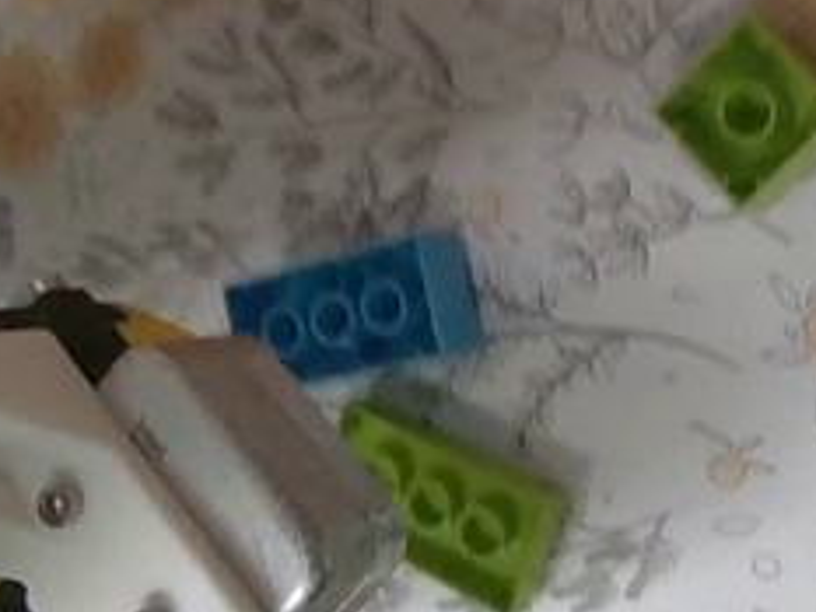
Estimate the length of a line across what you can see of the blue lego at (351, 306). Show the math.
Real span ≈ 2.9 cm
Endpoints: (340, 255), (366, 368)
Span in pixels = √((366 - 340)² + (368 - 255)²) = 116 px
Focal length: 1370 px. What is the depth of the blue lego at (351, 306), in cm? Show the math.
Depth = focal length · real span / span in pixels = 1370 · 2.9 / 116 = 34.2 cm
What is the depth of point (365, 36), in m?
0.375
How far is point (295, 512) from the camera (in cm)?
17.0
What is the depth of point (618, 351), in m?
0.335
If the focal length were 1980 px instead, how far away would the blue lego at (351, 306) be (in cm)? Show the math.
Depth = focal length · real span / span in pixels = 1980 · 2.9 / 116 = 49.5 cm
